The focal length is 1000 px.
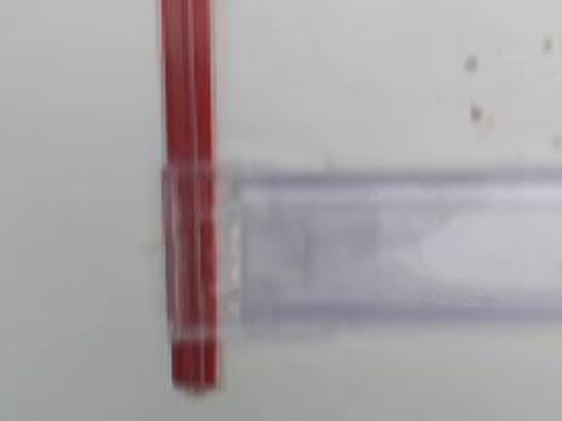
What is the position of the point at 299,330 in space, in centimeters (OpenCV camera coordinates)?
(0.4, 2.8, 23.2)

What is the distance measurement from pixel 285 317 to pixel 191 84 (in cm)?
5.8

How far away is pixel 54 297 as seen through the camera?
232 millimetres

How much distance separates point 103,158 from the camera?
0.730ft

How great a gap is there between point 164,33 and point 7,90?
0.123 feet

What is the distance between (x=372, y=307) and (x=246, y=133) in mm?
49

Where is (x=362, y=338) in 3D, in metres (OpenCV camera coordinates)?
(0.019, 0.030, 0.232)

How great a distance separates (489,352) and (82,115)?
0.11 m

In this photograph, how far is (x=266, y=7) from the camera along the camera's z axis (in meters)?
0.21

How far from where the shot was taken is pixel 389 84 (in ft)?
0.71

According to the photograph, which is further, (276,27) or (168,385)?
(168,385)

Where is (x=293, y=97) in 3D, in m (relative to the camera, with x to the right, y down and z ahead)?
(0.003, -0.025, 0.217)

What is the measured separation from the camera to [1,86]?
21.9 centimetres

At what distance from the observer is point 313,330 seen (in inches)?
9.11

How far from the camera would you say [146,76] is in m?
0.22

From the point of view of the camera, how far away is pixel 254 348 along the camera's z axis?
233mm

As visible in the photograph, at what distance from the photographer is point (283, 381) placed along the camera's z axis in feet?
0.77

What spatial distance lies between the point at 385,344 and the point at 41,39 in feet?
0.34
